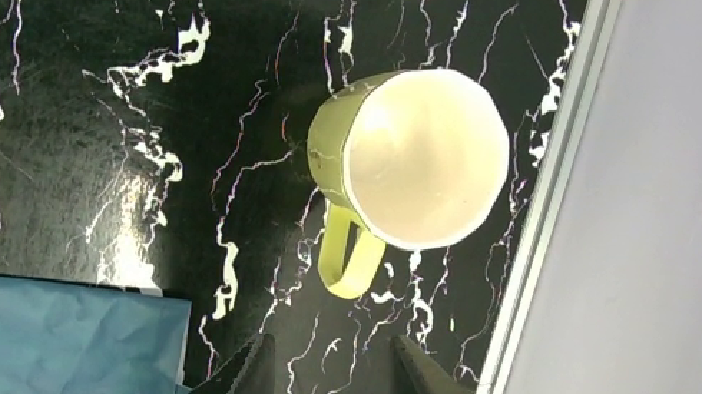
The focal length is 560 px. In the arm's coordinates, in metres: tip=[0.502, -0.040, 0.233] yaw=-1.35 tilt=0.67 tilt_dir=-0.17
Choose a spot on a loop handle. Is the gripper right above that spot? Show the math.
Loop handle: pixel (364, 262)
Going straight down, the gripper lands at: (233, 218)
Offset right in the picture ≈ 0.052 m
Offset up in the picture ≈ -0.010 m
Picture right, in the arm's axes = (cos(yaw), sin(yaw)) = (cos(-1.35), sin(-1.35)) = (0.219, -0.976)
Picture up, in the arm's axes = (-sin(yaw), cos(yaw)) = (0.976, 0.219)
Move = offset right × picture right + offset up × picture up = 0.052 × (0.219, -0.976) + (-0.010) × (0.976, 0.219) = (0.002, -0.053) m
New position = tip + move = (0.502, -0.040) + (0.002, -0.053) = (0.504, -0.093) m
Length of the move = √(0.002² + (-0.053)²) = 0.053 m
Lined up (within 0.02 m)? 0.053 ≥ 0.02, so no
